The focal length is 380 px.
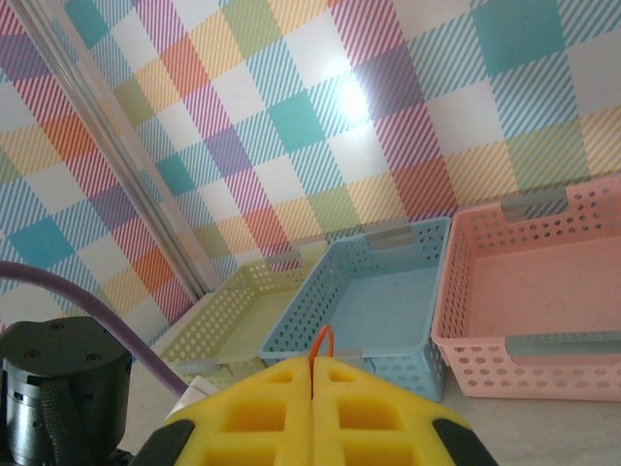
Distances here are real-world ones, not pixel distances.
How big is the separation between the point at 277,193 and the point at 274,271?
15.5 cm

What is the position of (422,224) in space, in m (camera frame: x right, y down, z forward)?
(0.183, -0.015, 0.598)

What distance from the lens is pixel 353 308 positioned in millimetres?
611

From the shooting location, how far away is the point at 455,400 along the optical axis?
38.7 centimetres

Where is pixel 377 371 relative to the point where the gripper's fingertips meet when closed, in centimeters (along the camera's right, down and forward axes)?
(7.4, 10.8, 30.4)

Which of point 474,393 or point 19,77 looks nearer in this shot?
point 474,393

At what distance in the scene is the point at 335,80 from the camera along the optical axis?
23.67 inches

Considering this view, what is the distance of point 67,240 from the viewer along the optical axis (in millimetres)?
784

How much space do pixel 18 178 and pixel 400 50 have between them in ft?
2.40

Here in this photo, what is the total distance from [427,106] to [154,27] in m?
0.52

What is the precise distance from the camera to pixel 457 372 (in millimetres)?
368

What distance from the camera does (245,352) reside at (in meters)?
0.63

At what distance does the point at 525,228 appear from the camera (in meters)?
0.54

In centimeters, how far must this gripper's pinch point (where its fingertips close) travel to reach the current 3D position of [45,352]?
16.0

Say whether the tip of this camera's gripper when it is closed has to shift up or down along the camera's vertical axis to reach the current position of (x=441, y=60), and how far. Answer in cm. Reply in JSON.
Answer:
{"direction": "up", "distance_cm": 27.5}

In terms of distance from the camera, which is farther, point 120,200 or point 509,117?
point 120,200

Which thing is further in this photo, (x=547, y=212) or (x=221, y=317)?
(x=221, y=317)

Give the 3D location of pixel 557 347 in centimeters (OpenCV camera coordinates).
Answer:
(19.9, 8.9, 29.8)

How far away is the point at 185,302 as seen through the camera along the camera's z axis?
991 millimetres

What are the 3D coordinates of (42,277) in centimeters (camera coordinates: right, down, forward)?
(-10.0, 1.6, 14.3)

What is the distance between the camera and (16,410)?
0.578 ft

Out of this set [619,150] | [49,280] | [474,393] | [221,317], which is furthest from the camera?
[221,317]

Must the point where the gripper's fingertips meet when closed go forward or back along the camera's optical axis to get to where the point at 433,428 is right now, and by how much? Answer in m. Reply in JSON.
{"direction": "back", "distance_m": 0.032}

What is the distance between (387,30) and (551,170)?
0.30 meters

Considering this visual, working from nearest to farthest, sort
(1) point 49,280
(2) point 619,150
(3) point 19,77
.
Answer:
(1) point 49,280 < (2) point 619,150 < (3) point 19,77

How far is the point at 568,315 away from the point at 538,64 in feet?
1.02

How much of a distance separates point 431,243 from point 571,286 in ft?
0.65
